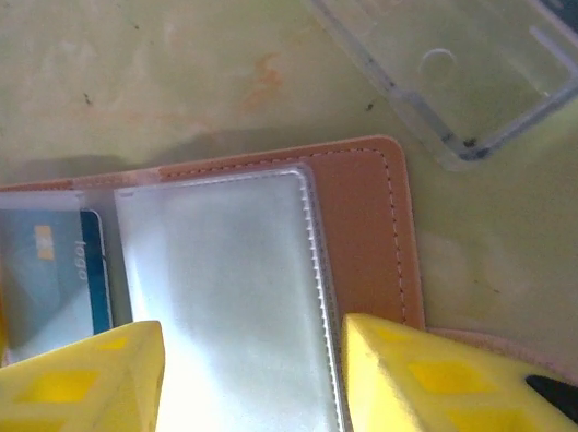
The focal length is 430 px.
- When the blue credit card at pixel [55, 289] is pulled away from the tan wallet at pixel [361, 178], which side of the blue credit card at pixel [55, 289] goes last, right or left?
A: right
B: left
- A
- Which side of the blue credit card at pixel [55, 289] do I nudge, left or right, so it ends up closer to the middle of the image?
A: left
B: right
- A
